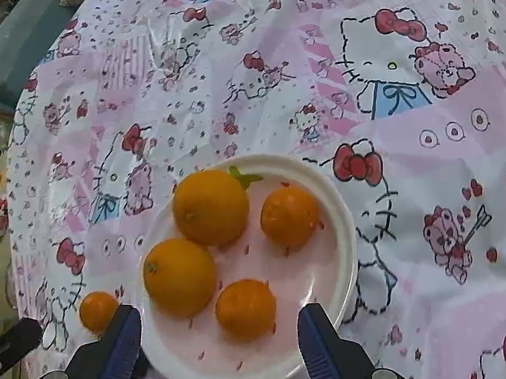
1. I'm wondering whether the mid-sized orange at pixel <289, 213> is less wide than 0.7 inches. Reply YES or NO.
NO
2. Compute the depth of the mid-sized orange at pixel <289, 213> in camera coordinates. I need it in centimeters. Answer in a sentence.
The estimated depth of the mid-sized orange at pixel <289, 213> from the camera is 24.1 centimeters.
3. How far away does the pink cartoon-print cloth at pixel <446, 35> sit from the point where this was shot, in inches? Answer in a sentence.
The range from the camera to the pink cartoon-print cloth at pixel <446, 35> is 8.8 inches.
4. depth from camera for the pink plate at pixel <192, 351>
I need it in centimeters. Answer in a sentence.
From the viewpoint of this photo, the pink plate at pixel <192, 351> is 27.0 centimeters away.
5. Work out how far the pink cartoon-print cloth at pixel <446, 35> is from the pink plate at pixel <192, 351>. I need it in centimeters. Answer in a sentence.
Measured in 3D, the distance from the pink cartoon-print cloth at pixel <446, 35> to the pink plate at pixel <192, 351> is 35.0 centimeters.
